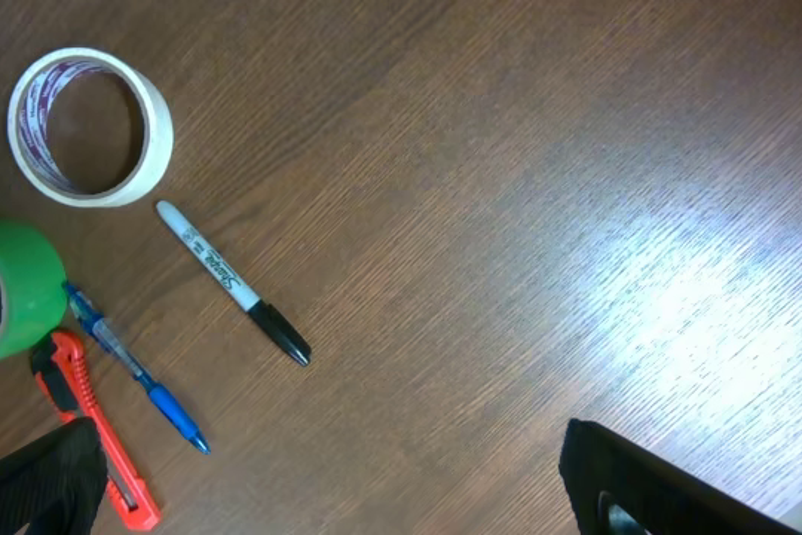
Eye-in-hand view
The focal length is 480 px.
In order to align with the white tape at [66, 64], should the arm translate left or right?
left
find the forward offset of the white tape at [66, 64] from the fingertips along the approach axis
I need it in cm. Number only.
23.4
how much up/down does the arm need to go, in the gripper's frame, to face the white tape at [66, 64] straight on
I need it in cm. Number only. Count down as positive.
-6.2
